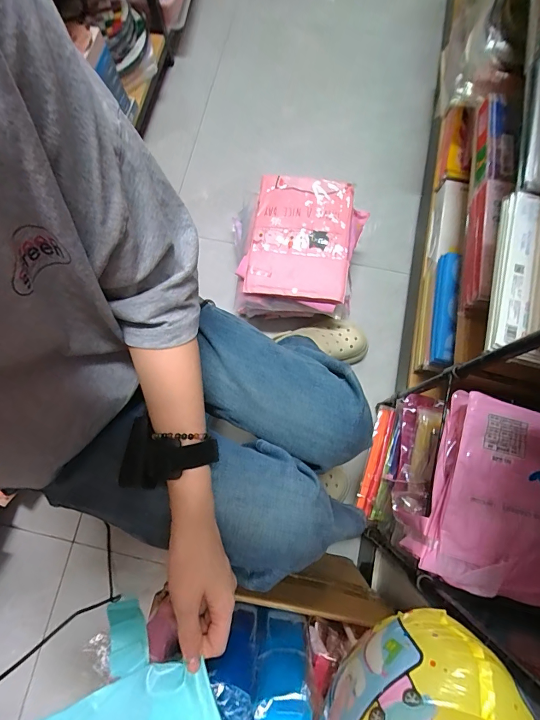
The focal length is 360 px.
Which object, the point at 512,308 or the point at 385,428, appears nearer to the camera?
the point at 512,308

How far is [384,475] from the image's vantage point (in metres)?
0.654

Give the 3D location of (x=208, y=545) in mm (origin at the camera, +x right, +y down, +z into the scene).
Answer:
(-55, 166, 325)

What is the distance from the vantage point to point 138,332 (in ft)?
1.088

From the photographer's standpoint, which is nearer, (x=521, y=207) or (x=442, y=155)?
(x=521, y=207)

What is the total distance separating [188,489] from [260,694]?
0.189 meters

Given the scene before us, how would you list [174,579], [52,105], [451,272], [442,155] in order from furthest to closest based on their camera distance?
[442,155] → [451,272] → [174,579] → [52,105]

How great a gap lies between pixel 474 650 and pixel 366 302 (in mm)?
815

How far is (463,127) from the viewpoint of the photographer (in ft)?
2.637

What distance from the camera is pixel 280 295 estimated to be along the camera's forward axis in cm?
75.9

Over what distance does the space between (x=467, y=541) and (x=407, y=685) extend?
23.2 centimetres

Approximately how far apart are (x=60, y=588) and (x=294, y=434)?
767 mm

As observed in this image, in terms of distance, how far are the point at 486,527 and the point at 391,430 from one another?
291 millimetres

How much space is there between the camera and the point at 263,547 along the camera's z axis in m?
0.347

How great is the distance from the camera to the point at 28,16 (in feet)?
0.559

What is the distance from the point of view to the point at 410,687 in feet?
0.759

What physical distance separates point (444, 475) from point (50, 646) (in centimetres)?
84.5

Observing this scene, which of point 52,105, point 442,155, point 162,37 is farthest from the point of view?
point 162,37

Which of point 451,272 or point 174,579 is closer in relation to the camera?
point 174,579

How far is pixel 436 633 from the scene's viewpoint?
25.9 centimetres

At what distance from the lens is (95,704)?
0.978ft

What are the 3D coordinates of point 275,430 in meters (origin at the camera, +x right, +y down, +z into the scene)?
(0.007, 0.084, 0.430)

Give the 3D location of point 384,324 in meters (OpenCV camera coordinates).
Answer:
(0.302, -0.093, 0.952)
